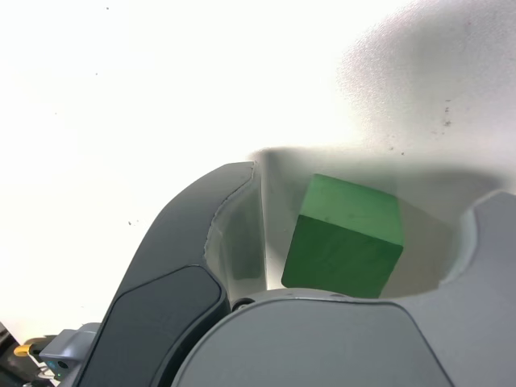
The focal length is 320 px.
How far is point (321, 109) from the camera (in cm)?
13.9
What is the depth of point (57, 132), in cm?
19.5
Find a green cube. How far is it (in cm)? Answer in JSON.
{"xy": [347, 237], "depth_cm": 11.8}
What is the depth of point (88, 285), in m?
0.266
